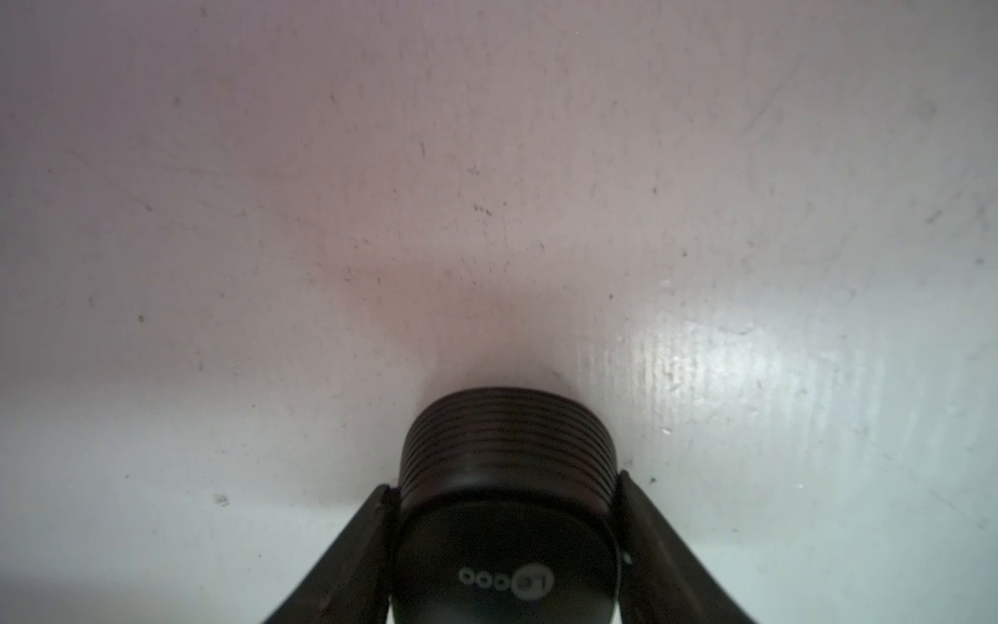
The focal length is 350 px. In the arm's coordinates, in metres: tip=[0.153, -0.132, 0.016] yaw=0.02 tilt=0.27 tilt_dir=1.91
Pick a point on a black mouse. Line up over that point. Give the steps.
Black mouse: at (504, 486)
Spot straight below the gripper: (500, 504)
Error right in the picture ≈ 0.002 m
Error up in the picture ≈ 0.016 m
Picture right, in the arm's axes = (cos(yaw), sin(yaw)) = (cos(0.02), sin(0.02)) = (1.000, 0.020)
Picture up, in the arm's axes = (-sin(yaw), cos(yaw)) = (-0.020, 1.000)
Move = error right × picture right + error up × picture up = 0.002 × (1.000, 0.020) + 0.016 × (-0.020, 1.000) = (0.002, 0.016) m
Goal = tip + move = (0.153, -0.132) + (0.002, 0.016) = (0.155, -0.116) m
Length of the move = √(0.002² + 0.016²) = 0.016 m
Lined up already (within 0.02 m)? 0.016 < 0.02, so yes
